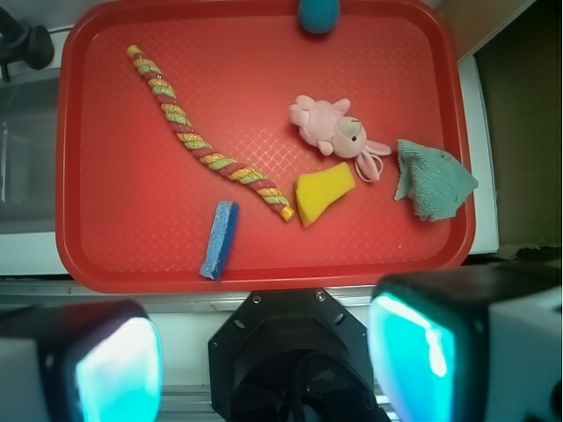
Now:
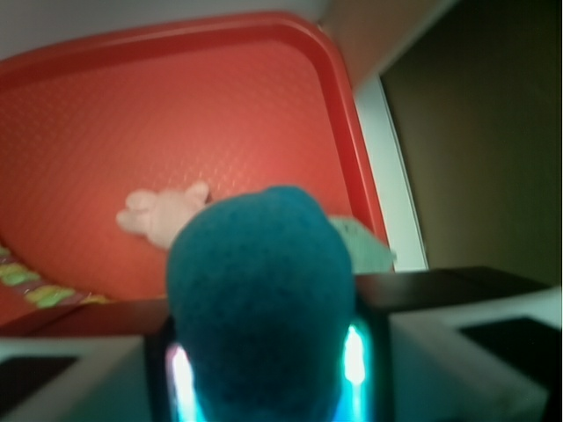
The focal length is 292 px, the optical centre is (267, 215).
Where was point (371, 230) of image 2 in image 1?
[459, 162]
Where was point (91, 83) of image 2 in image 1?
[271, 26]
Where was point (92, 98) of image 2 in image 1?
[271, 36]
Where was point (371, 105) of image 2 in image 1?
[466, 75]
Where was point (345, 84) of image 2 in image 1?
[451, 54]
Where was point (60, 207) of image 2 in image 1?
[237, 104]
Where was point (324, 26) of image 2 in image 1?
[440, 13]
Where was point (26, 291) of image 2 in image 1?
[205, 155]
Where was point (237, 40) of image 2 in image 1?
[378, 13]
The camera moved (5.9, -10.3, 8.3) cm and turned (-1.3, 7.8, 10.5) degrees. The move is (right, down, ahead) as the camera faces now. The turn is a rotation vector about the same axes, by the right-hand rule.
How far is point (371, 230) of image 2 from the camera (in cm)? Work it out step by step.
In image 1: (459, 162)
Lens distortion: too large to triangulate
Estimated depth ≈ 21.4 cm
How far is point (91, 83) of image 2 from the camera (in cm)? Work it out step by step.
In image 1: (271, 26)
Lens distortion: too large to triangulate
Estimated depth ≈ 20.7 cm
